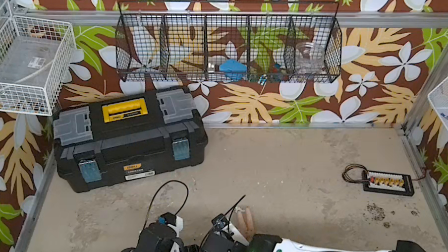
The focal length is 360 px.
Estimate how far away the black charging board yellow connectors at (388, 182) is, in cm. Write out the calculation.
Edge pixels: (362, 179), (413, 185)
True span ≈ 14.6 cm
Span in the image = √((413 - 362)² + (185 - 179)²) = 51 px
Distance = focal length × true span / span in the image = 360 × 14.6 / 51 = 103.1 cm
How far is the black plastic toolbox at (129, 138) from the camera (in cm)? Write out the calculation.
Edge pixels: (121, 96), (137, 179)
True span ≈ 24.1 cm
Span in the image = √((137 - 121)² + (179 - 96)²) = 85 px
Distance = focal length × true span / span in the image = 360 × 24.1 / 85 = 102.1 cm
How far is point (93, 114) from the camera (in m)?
1.013
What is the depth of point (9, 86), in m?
0.769
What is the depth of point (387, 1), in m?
0.934
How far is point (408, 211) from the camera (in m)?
1.027
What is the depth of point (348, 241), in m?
0.971
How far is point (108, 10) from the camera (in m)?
0.944
